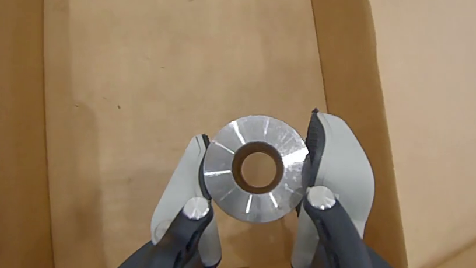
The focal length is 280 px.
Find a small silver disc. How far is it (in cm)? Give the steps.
Position in the image: (248, 135)
Edge pixels: (248, 222), (260, 115)
Size in the image = sqrt((260 - 248)^2 + (222 - 115)^2) = 108 px
Physical size ≈ 4.1 cm
Depth = focal length * physical size / size in the image = 280 * 4.1 / 108 = 10.6 cm
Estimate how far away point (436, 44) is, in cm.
18.8
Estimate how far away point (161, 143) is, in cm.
19.9
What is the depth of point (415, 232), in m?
0.149
